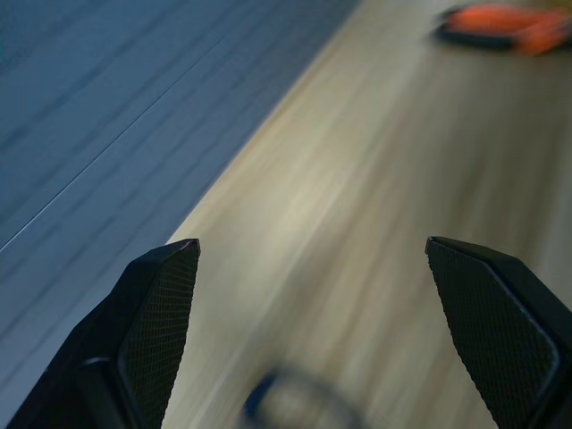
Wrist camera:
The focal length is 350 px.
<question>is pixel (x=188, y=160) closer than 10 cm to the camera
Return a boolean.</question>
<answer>false</answer>
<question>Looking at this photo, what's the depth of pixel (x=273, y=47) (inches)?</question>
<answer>11.9 in</answer>
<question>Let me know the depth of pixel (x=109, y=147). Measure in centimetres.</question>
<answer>20.6 cm</answer>
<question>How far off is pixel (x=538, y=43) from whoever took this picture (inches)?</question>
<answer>12.3 in</answer>
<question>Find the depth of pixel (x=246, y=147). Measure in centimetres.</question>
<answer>30.9 cm</answer>
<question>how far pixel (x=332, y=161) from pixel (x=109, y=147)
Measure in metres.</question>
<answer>0.162 m</answer>
